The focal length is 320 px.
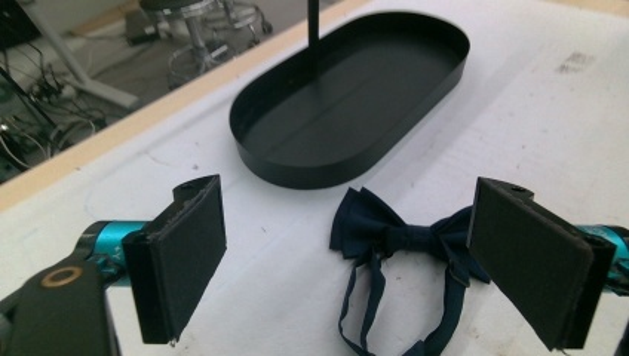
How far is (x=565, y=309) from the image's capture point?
0.066 m

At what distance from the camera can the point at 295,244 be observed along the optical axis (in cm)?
24.5

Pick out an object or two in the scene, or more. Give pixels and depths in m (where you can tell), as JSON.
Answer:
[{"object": "bow tie", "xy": [404, 232]}, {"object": "tray", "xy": [319, 166], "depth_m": 0.255}]

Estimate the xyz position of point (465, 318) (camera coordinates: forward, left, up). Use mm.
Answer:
(201, -94, -88)

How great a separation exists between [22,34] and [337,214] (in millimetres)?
2640

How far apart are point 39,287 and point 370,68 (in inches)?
14.97

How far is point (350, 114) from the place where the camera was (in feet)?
1.098

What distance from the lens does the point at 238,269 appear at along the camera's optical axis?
23.6cm

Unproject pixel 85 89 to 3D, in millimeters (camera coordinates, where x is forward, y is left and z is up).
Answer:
(1550, 1113, 429)

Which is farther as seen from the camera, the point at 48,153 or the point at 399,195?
the point at 48,153

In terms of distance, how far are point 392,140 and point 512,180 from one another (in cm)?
10.4

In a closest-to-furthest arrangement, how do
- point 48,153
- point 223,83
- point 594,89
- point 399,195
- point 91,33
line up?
point 399,195 < point 594,89 < point 223,83 < point 48,153 < point 91,33

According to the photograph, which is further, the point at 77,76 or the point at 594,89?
the point at 77,76

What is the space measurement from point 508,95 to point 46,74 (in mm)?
2158

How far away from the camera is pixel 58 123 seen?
56.39 inches

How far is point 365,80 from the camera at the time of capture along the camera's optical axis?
1.221 feet

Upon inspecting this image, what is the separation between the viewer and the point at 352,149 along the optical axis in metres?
0.303

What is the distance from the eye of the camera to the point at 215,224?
0.307ft
